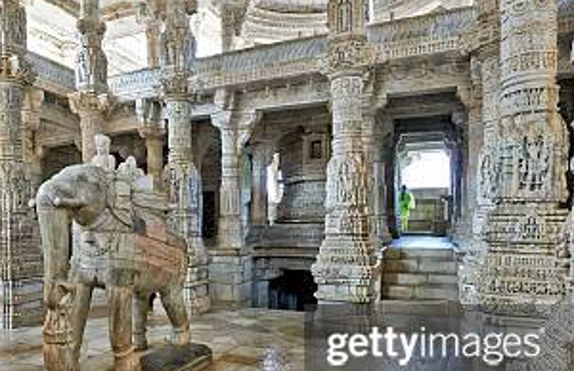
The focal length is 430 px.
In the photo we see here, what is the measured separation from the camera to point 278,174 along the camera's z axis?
1578 cm

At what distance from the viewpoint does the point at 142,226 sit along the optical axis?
4.19 meters

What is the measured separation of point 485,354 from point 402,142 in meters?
12.4

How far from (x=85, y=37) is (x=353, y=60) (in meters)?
5.46

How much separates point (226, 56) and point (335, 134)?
483 centimetres

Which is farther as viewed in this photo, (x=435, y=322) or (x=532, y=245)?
(x=435, y=322)

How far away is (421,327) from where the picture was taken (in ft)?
24.1

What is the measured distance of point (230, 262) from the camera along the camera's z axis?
10440 millimetres

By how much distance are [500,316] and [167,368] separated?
11.4 ft

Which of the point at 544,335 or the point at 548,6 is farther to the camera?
the point at 548,6

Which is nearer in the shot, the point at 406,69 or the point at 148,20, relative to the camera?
the point at 406,69

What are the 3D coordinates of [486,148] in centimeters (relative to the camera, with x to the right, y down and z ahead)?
(224, -38, 583)

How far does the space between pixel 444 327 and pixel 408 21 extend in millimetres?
6093

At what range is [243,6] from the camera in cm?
1326

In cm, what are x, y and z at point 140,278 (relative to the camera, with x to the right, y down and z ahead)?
(-151, 95, 412)

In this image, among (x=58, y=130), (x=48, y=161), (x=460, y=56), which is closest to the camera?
(x=460, y=56)

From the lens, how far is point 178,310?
15.9 feet

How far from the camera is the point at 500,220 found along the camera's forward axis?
16.7ft

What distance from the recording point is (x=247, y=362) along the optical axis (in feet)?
17.3

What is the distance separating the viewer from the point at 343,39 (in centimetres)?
738

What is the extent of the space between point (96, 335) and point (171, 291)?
2458 mm

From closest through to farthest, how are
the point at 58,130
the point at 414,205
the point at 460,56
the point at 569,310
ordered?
1. the point at 569,310
2. the point at 460,56
3. the point at 58,130
4. the point at 414,205

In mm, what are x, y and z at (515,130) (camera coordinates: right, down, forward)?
(2218, -497, 5103)
